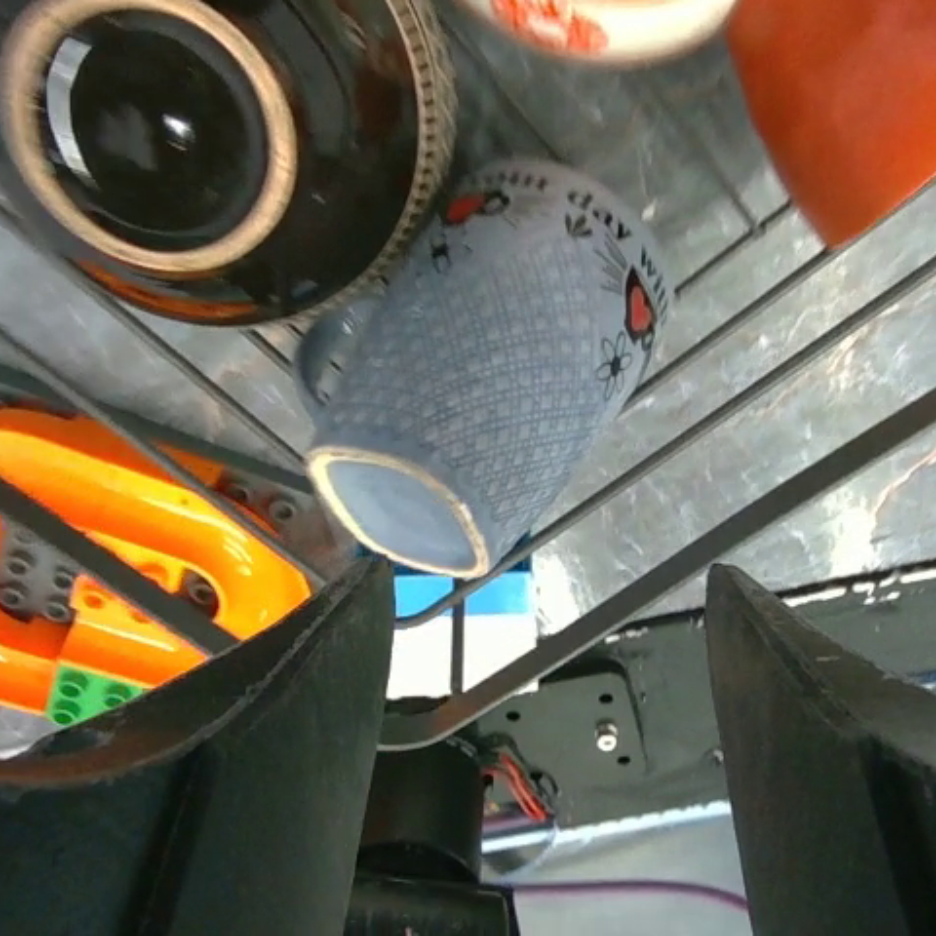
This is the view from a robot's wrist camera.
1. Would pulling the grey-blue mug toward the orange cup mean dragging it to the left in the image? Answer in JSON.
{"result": "no"}
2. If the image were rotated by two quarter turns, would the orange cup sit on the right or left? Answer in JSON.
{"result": "left"}
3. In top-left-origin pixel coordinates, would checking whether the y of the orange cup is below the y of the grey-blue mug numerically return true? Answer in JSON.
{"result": "yes"}
